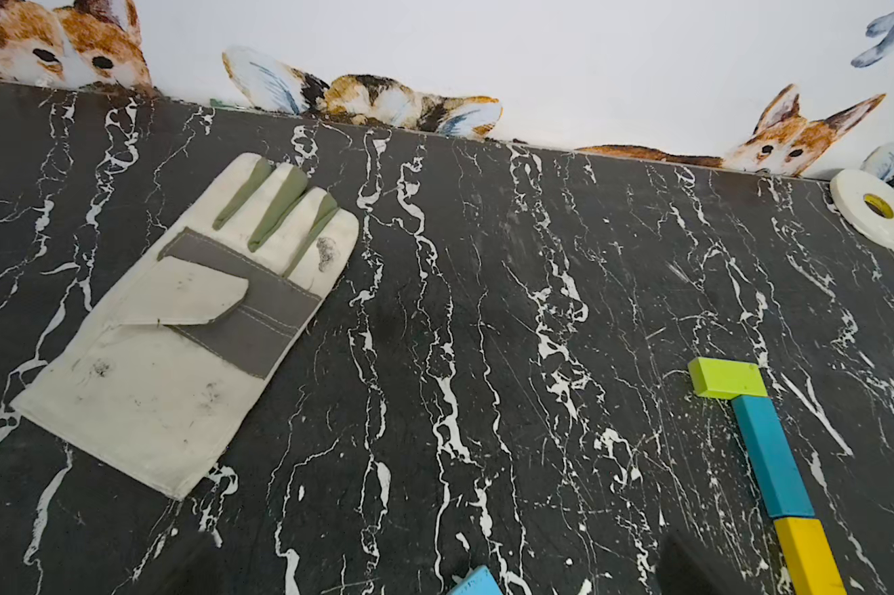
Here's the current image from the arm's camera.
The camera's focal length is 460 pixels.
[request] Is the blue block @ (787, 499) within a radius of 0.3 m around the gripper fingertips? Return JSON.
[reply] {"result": false}
